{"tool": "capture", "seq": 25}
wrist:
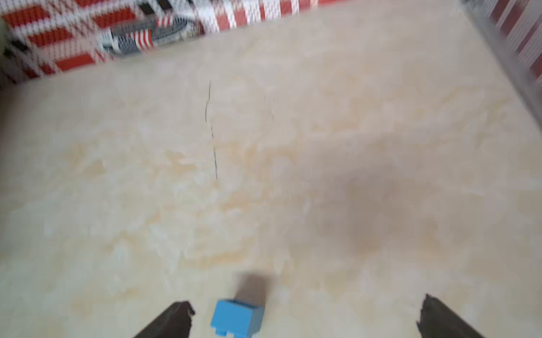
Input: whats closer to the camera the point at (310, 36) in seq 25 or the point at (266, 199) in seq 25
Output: the point at (266, 199) in seq 25
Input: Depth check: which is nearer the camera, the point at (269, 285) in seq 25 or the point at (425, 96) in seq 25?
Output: the point at (269, 285) in seq 25
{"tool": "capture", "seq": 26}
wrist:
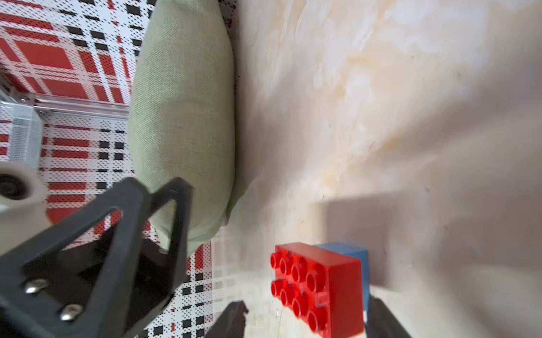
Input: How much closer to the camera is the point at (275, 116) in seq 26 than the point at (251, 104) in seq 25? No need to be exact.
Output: 0.05m
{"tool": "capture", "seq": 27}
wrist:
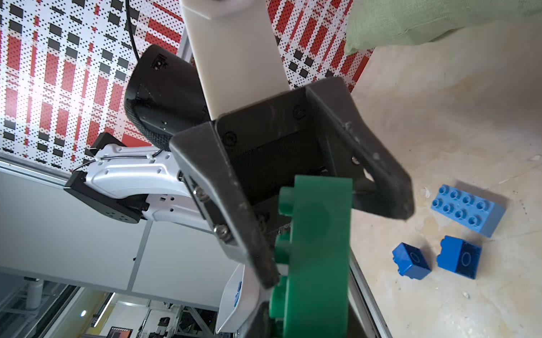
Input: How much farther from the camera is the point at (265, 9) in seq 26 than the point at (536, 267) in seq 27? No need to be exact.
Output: 0.14m
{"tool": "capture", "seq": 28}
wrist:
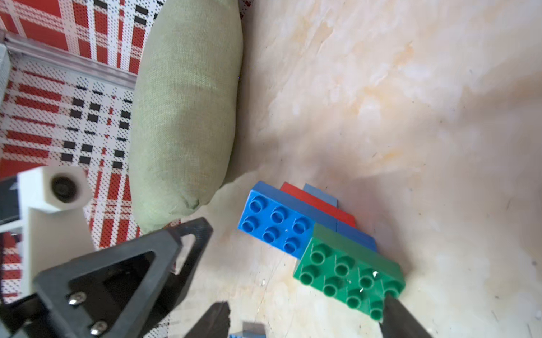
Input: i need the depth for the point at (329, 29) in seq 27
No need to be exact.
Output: about 0.66m
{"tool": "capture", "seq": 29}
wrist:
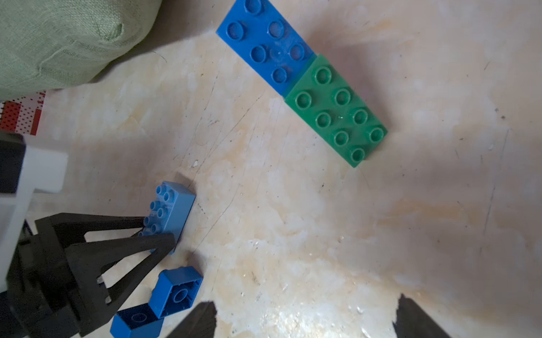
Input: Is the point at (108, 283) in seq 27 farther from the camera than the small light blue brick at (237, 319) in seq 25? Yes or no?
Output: yes
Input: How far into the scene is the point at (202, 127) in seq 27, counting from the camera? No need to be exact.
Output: about 0.13m
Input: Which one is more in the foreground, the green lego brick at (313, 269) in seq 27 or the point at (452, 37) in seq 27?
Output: the green lego brick at (313, 269) in seq 27
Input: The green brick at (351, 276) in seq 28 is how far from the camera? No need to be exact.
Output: about 0.14m
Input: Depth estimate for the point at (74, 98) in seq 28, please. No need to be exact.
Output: about 0.72m
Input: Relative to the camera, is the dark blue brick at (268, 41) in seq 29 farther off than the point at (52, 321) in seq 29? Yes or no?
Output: no
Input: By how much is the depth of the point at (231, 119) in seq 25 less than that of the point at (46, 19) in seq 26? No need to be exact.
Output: 0.19m
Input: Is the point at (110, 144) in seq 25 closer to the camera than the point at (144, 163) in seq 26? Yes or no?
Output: no
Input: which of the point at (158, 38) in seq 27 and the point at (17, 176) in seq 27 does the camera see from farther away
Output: the point at (17, 176) in seq 27
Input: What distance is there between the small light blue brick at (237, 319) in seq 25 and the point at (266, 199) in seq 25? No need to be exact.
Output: about 0.11m
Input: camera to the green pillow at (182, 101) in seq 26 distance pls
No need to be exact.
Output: about 0.33m
